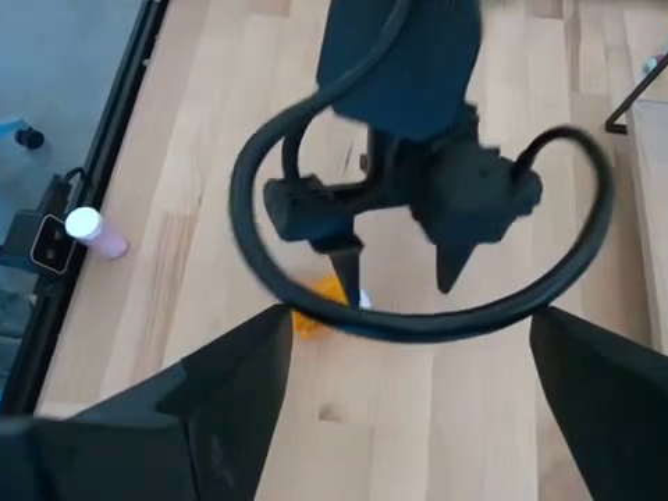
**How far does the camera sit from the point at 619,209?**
43.8cm.

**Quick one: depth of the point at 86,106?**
146.1cm.

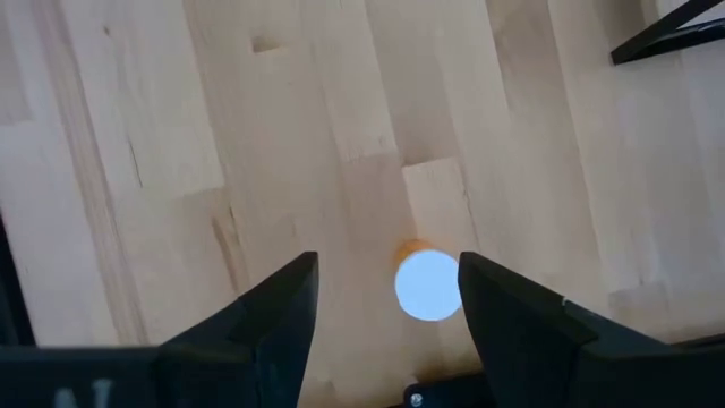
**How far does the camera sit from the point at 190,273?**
29.8cm.

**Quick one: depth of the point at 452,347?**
29.4cm.

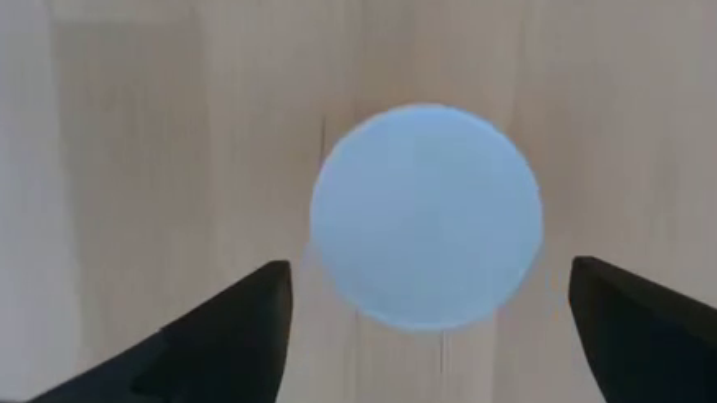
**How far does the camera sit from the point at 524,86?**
15.4cm.

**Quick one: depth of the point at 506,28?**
15.0cm.

